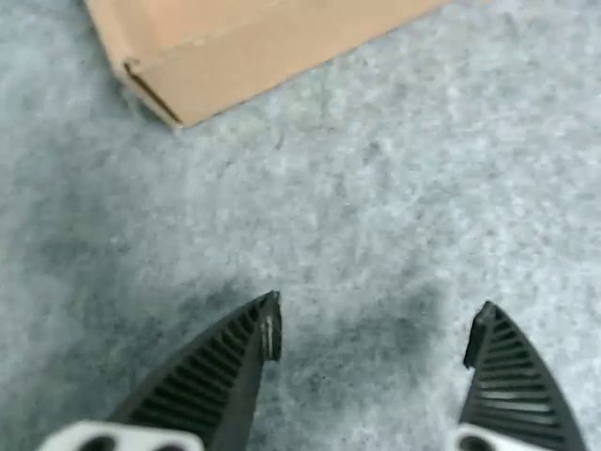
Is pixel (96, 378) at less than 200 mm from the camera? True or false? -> True.
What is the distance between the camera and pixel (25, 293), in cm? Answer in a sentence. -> Measured from the camera, pixel (25, 293) is 15.1 cm away.
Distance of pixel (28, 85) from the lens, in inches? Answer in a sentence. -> Along the camera's viewing axis, pixel (28, 85) is 6.6 in out.
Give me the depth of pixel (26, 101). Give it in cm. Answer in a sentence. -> Seen from the camera, pixel (26, 101) lies at a depth of 16.6 cm.
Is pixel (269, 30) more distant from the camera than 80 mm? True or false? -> True.
